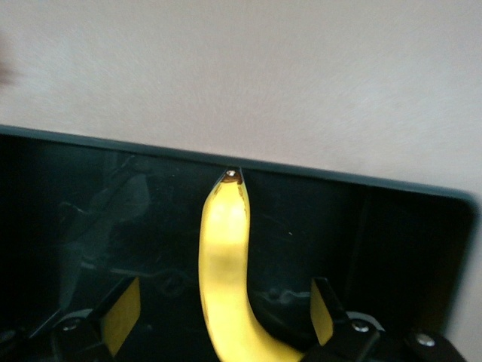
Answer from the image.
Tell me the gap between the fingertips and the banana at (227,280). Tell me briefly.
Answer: The banana at (227,280) sits 3.6 cm from the gripper's fingertips.
